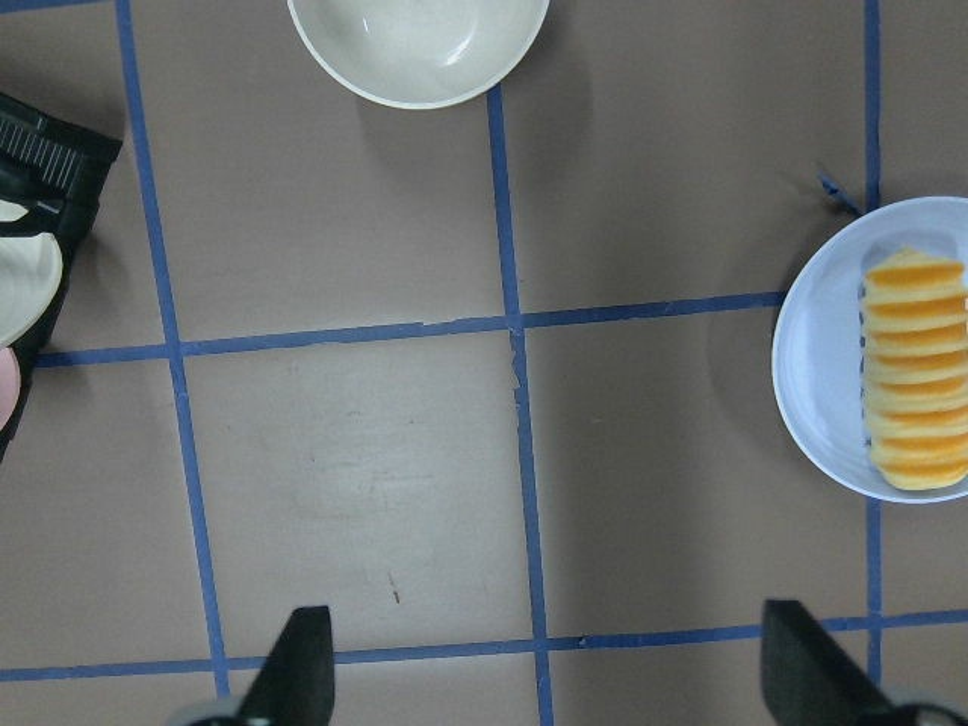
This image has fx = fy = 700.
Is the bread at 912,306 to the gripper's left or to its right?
right
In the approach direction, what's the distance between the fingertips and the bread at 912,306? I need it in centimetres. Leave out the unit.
28.5
